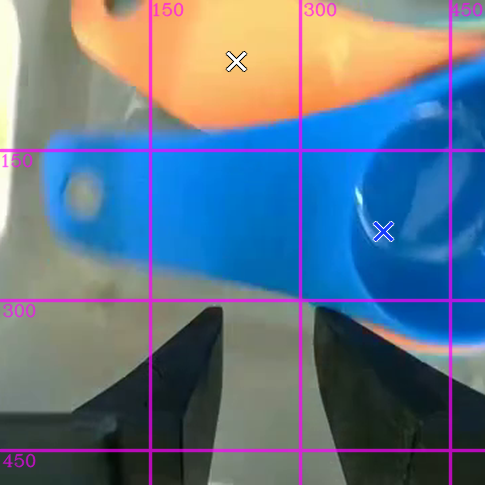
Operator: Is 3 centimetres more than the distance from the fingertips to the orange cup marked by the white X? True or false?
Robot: False.
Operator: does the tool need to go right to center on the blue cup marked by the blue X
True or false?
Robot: True.
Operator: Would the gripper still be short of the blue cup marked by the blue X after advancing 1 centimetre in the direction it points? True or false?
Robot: True.
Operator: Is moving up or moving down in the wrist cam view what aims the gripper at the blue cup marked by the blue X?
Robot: Up.
